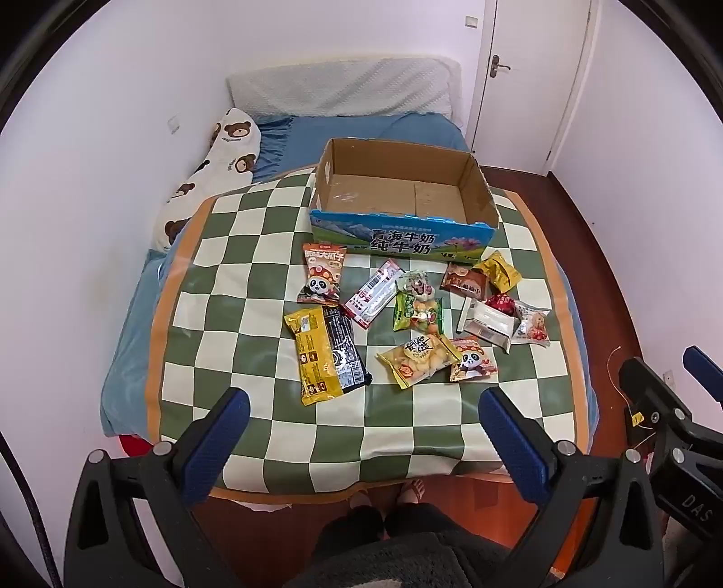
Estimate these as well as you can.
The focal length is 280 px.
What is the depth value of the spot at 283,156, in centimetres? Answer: 124.0 centimetres
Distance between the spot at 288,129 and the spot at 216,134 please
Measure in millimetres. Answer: 437 millimetres
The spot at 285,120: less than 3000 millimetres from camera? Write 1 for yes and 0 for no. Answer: 1
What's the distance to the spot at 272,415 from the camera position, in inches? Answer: 16.0 inches
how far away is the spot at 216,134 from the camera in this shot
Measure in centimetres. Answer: 115.4 centimetres
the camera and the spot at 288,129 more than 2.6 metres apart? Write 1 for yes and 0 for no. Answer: 0
